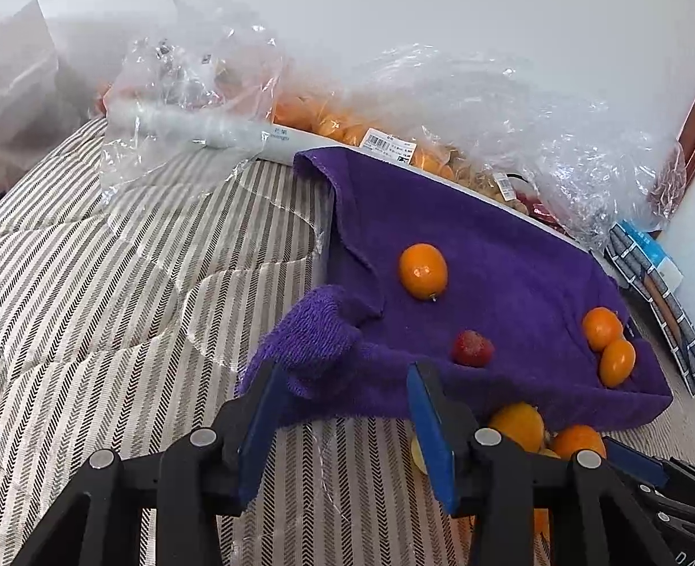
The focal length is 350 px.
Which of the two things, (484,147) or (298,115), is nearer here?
(298,115)

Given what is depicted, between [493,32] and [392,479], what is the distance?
49.9 centimetres

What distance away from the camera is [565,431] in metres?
0.163

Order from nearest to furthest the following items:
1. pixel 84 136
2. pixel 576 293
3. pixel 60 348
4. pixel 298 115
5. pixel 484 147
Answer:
1. pixel 60 348
2. pixel 84 136
3. pixel 576 293
4. pixel 298 115
5. pixel 484 147

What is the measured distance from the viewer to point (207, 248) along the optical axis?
0.662 ft

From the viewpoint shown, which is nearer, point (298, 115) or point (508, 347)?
point (508, 347)

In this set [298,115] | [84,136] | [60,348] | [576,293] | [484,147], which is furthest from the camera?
[484,147]

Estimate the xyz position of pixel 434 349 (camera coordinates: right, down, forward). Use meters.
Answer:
(0.050, 0.038, 0.198)

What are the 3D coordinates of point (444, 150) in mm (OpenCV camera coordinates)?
(115, -156, 384)

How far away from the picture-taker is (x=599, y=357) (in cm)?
24.9

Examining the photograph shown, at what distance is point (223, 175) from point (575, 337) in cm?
32.7

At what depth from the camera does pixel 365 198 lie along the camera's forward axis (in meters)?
0.279

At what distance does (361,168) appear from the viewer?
282mm

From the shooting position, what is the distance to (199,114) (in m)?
0.229

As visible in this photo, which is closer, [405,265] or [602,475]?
[602,475]

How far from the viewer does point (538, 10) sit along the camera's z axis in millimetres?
322

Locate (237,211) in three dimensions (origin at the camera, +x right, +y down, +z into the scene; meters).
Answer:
(-0.078, -0.051, 0.237)

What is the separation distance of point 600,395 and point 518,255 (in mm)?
181

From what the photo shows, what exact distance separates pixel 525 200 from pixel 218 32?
0.394 metres

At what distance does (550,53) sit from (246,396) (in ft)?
1.815

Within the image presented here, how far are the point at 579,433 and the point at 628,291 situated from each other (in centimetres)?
40.0

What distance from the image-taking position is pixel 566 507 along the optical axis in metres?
0.056

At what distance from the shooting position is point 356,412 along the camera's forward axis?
0.155 meters
